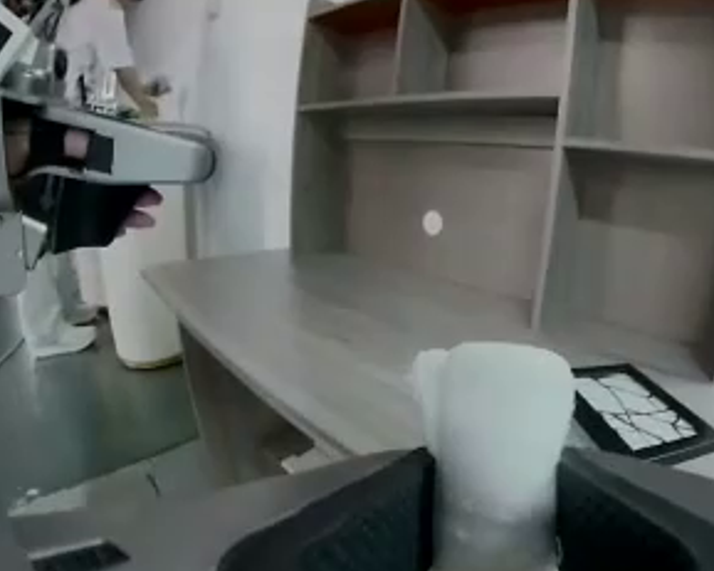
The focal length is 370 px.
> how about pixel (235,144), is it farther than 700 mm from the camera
Yes
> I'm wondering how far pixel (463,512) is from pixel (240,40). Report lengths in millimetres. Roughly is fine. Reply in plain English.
1652 mm or so.
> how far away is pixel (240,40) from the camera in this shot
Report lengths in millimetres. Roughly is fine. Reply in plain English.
Roughly 1329 mm from the viewpoint.
